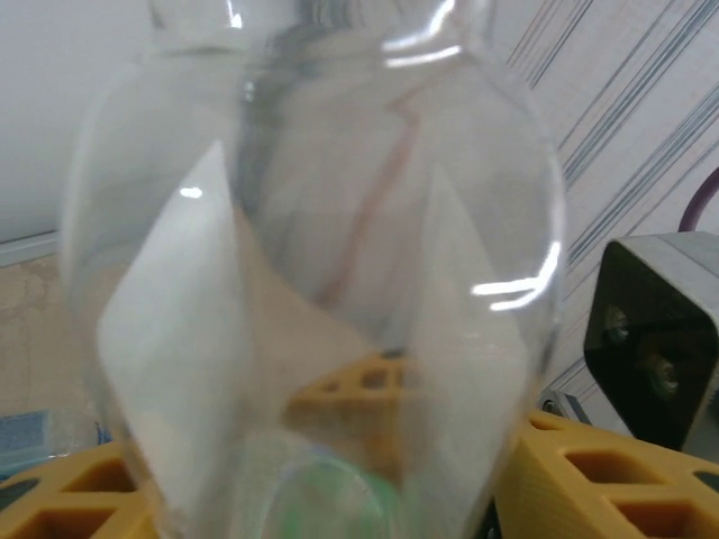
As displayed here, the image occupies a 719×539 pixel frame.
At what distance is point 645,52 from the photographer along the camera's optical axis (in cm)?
49.6

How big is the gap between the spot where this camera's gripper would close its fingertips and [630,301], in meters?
0.07

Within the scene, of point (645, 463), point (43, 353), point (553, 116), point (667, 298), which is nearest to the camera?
point (645, 463)

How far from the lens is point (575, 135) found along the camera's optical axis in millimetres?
557

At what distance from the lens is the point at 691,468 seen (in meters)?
0.06

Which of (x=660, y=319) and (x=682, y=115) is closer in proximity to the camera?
(x=660, y=319)

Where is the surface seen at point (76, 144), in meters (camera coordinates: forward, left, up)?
(0.616, 0.395, 0.174)

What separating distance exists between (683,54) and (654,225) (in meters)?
0.19

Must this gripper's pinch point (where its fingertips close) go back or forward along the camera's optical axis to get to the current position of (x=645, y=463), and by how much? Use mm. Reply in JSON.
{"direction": "back", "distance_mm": 29}

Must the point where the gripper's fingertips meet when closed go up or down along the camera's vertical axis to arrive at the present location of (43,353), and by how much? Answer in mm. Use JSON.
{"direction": "down", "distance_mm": 63}

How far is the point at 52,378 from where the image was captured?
0.47 meters

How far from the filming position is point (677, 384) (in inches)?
3.59

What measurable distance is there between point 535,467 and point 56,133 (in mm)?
706

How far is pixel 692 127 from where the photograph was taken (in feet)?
1.62

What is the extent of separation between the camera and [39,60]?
51.4 cm

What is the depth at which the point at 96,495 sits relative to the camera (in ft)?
0.20

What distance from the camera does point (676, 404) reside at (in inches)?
3.64

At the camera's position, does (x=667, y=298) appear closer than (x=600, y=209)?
Yes

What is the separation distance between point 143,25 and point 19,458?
0.53 meters

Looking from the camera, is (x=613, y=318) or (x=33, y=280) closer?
(x=613, y=318)

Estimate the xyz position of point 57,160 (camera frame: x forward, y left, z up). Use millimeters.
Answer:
(609, 418, 150)

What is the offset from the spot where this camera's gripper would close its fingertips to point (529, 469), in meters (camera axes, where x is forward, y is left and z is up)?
(-0.027, -0.026, 0.003)

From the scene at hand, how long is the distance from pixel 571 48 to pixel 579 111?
0.08 meters

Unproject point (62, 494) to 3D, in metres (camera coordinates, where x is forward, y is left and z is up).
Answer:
(0.061, 0.041, -0.032)

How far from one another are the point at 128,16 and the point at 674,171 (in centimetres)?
70.6

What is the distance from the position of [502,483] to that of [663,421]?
4.7 cm

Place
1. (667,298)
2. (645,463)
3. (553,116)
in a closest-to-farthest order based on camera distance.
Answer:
1. (645,463)
2. (667,298)
3. (553,116)
